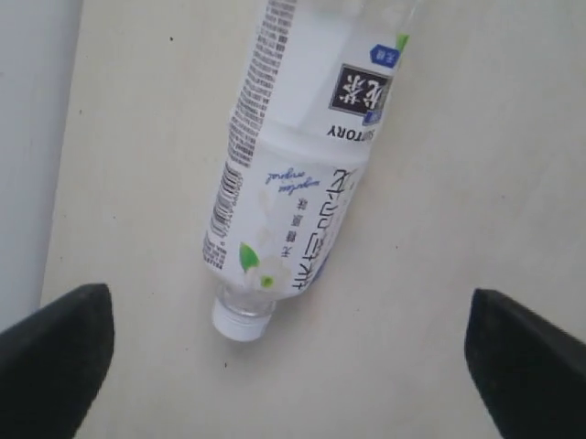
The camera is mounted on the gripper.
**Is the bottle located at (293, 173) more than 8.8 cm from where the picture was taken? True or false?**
true

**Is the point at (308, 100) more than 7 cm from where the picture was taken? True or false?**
true

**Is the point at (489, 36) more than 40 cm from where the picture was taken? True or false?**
false

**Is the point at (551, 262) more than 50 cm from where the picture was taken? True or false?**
false

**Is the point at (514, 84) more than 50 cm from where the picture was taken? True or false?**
false

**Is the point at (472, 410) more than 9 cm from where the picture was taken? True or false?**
true

